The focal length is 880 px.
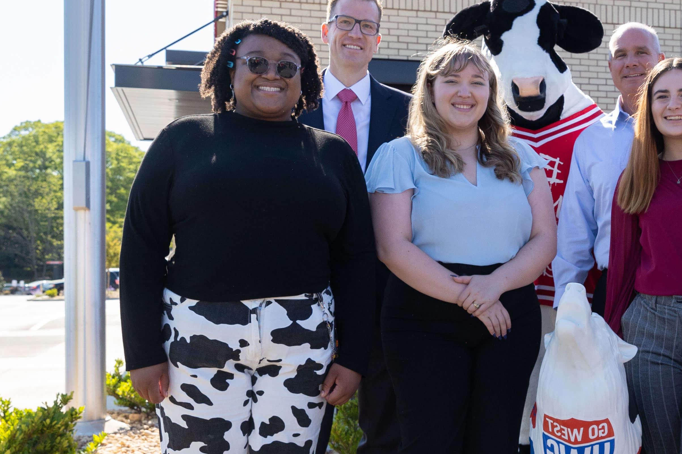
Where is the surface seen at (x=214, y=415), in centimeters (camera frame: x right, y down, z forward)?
(-35, 54, 258)

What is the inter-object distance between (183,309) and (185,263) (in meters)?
0.13

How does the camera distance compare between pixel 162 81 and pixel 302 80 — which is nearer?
pixel 302 80

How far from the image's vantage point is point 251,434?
8.60ft

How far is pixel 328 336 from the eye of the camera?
105 inches

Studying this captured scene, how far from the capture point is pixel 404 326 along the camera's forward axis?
2.72 metres

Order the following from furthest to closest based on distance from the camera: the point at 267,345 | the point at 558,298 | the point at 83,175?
1. the point at 83,175
2. the point at 558,298
3. the point at 267,345

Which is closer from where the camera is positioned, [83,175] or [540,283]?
[540,283]

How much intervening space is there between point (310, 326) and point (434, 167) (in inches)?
24.3

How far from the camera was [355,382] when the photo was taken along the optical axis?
2.69 meters

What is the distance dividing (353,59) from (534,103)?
813mm

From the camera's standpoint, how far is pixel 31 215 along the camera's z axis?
226 feet

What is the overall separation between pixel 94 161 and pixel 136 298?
4.68m

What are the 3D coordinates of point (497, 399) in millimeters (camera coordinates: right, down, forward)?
(488, 541, 2689)

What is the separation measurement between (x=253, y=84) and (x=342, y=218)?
18.1 inches

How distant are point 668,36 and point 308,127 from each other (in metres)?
8.89

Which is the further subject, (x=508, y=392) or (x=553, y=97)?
(x=553, y=97)

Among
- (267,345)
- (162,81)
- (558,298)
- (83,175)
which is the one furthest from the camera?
(162,81)

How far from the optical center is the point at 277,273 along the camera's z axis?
257 cm

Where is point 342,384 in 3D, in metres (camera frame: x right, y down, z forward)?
(0.01, 0.48, 2.68)

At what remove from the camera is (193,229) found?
2.60 metres

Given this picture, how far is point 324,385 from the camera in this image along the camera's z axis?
2.69 meters

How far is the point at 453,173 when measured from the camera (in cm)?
273
